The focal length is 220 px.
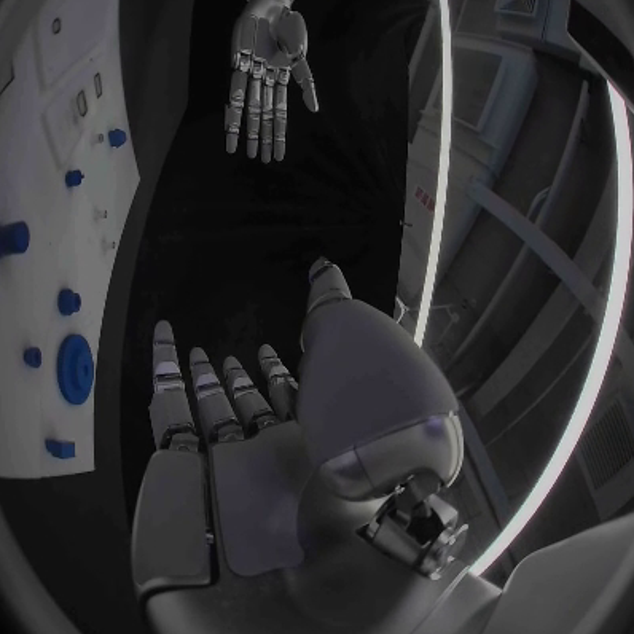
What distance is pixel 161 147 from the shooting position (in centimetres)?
36.2

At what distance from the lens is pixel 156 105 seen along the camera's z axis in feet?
0.933

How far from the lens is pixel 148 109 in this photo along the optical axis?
0.839 ft

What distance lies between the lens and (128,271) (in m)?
0.289

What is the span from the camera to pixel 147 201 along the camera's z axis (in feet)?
1.122

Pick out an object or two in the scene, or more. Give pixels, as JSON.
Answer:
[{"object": "board", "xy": [21, 166]}]
